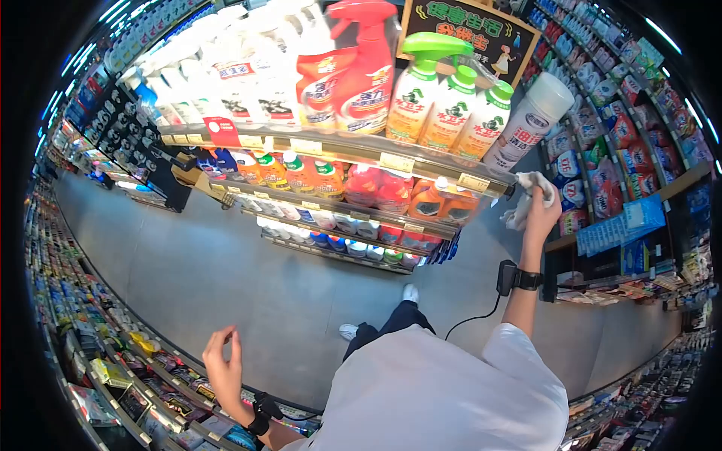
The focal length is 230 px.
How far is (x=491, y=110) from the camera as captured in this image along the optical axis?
0.930ft

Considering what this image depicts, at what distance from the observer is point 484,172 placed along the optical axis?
0.417 m

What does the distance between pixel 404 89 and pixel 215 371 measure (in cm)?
53.2

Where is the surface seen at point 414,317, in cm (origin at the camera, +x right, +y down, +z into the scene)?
(12.3, 28.7, 72.7)

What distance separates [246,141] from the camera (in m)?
0.439

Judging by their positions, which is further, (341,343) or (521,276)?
(341,343)

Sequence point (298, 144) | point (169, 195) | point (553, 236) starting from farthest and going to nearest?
point (553, 236) → point (169, 195) → point (298, 144)

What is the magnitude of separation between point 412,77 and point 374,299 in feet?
4.628

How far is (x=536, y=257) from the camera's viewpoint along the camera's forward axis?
36.2cm

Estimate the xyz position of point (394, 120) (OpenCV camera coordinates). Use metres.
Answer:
(0.029, -0.188, 0.360)

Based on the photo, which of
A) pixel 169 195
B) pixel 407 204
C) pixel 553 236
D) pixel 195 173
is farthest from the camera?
pixel 553 236

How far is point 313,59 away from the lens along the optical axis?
25.8 cm

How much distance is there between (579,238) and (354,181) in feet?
5.269

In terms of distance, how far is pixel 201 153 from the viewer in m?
0.603

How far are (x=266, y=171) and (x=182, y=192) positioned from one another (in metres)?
1.529

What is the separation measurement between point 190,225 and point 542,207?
2160 millimetres

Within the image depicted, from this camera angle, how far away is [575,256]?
1219 millimetres

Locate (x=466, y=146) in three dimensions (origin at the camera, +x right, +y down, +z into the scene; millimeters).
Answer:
(157, -149, 365)

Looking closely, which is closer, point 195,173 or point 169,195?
point 195,173

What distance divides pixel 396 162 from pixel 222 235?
157.5 cm

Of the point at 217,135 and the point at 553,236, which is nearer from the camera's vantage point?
the point at 217,135

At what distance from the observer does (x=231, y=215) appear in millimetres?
1532

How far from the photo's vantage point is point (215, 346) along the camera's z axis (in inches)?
10.89
